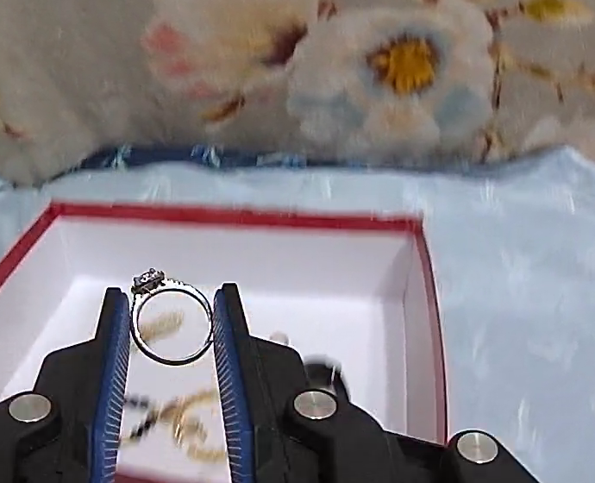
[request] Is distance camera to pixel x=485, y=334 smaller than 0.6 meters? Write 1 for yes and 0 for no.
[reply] 1
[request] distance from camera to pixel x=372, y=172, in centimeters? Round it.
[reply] Roughly 55 centimeters
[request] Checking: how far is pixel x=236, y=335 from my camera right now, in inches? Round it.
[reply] Roughly 4 inches
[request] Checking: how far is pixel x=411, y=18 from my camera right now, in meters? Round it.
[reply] Roughly 0.46 meters
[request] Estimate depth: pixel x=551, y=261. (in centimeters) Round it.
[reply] Roughly 48 centimeters
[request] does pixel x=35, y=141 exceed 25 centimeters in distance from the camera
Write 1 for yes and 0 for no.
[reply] 1
